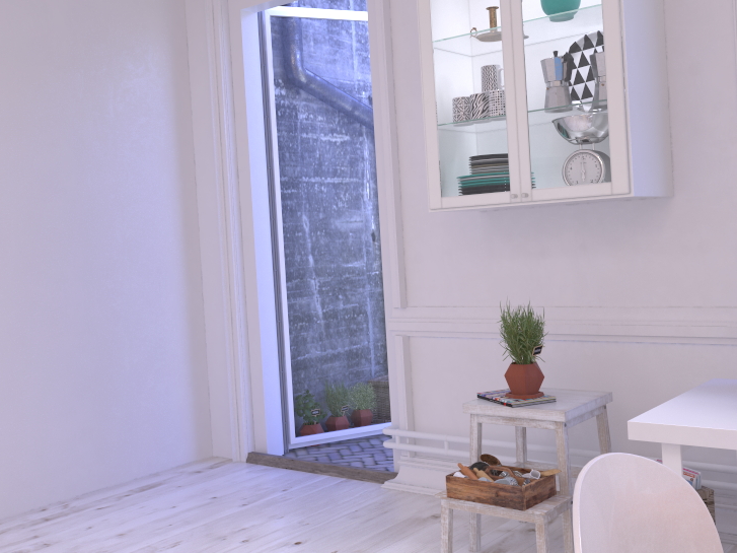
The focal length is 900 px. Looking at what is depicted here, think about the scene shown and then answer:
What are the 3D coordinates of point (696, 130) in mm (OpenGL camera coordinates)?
(1183, 527, -3258)

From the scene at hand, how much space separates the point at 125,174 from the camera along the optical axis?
454 cm

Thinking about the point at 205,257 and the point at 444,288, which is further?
the point at 205,257

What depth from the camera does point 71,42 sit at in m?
4.30

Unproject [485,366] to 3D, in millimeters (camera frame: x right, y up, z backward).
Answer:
(498, -385, -3869)

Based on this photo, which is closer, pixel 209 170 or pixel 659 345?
pixel 659 345

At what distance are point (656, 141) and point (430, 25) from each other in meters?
0.95

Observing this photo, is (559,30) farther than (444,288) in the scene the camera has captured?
No

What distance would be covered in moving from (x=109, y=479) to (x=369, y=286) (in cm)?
175

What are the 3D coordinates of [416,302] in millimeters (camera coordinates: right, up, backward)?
(214, -118, -4063)

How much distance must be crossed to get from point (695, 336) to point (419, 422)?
1.33m

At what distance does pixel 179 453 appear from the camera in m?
4.79

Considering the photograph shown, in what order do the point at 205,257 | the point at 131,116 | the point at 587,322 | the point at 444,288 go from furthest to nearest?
the point at 205,257, the point at 131,116, the point at 444,288, the point at 587,322

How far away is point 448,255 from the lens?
394 cm

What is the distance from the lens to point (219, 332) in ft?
16.0

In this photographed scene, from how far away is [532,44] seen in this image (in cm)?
319

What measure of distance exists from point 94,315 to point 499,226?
6.63ft

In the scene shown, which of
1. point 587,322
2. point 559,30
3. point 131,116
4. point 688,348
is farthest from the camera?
point 131,116

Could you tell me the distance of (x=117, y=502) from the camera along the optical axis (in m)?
4.15

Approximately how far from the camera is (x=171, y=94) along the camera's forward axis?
4785 millimetres

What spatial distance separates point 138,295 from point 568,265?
221 cm

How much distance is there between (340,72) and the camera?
5056mm

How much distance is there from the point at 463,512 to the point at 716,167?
5.50 feet
